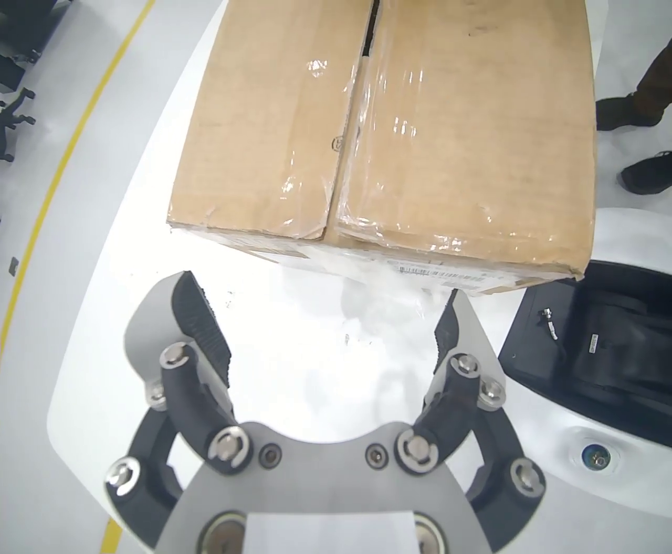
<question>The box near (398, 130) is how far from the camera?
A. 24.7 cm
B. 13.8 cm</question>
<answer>B.</answer>
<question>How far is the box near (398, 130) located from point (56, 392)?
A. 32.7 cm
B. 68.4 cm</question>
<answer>B.</answer>
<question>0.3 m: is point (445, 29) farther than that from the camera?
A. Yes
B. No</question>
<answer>B.</answer>
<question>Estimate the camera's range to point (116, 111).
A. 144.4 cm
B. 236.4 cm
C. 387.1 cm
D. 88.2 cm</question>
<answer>A.</answer>
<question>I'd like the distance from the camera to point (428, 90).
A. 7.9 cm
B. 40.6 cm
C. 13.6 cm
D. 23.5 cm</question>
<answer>C.</answer>
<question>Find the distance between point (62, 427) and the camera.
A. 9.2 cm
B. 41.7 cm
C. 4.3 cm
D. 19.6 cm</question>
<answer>B.</answer>
